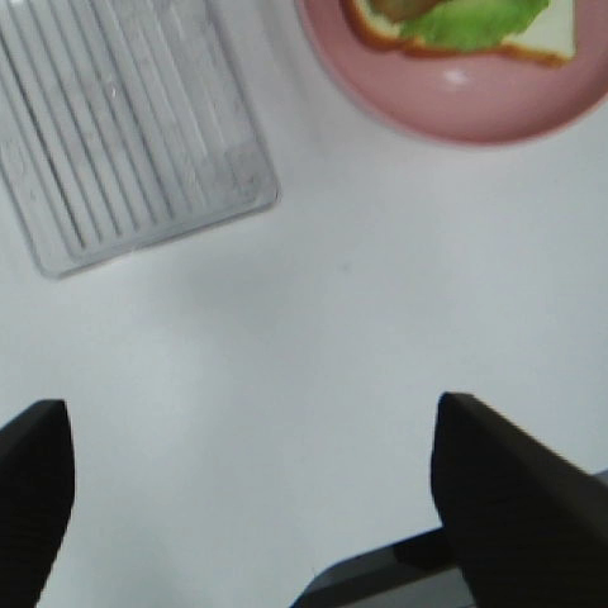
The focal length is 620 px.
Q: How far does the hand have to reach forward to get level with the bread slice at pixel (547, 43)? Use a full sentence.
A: Only counting the approach direction, the bread slice at pixel (547, 43) is forward of the fingertip plane by 27.3 cm.
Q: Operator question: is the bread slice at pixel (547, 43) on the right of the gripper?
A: Yep.
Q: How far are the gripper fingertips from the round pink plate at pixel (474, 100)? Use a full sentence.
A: From the fingertips, the distance to the round pink plate at pixel (474, 100) comes to 31.5 cm.
